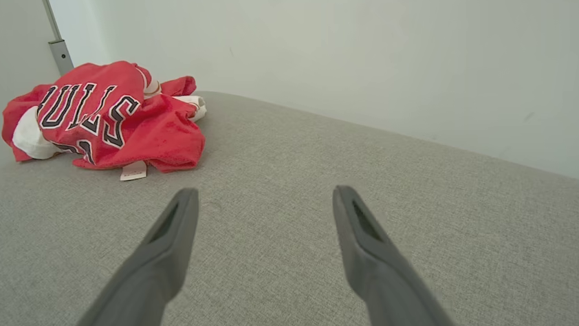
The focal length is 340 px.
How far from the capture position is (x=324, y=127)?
43.2 centimetres

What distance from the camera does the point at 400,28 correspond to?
21.92 inches

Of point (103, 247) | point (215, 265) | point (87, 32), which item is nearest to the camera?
point (215, 265)

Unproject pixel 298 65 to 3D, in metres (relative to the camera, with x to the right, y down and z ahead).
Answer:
(0.019, -0.195, 0.694)

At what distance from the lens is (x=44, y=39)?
0.984 metres

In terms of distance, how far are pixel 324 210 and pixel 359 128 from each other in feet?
0.574

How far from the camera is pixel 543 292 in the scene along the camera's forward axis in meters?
0.208

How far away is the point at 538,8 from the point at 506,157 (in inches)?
8.39

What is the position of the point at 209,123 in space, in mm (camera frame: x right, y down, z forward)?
(-108, -54, 458)

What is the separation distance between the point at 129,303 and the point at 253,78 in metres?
0.745

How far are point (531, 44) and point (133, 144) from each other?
1.710 ft

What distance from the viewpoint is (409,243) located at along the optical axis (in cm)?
24.6

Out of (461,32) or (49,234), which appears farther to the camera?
(461,32)

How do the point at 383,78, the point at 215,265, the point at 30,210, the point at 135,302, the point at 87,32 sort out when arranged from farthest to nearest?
the point at 87,32 → the point at 383,78 → the point at 30,210 → the point at 215,265 → the point at 135,302

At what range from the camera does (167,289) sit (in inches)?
3.24

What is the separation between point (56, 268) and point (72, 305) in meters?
0.047

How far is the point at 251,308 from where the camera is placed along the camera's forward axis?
21.1cm

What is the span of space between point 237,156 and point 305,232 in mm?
144

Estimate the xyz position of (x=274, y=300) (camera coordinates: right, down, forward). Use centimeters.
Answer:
(-0.9, 9.0, 21.3)

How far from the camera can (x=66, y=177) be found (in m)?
0.367

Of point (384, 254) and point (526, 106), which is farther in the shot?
point (526, 106)

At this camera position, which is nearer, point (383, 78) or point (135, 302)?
point (135, 302)

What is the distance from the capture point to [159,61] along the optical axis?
3.135ft
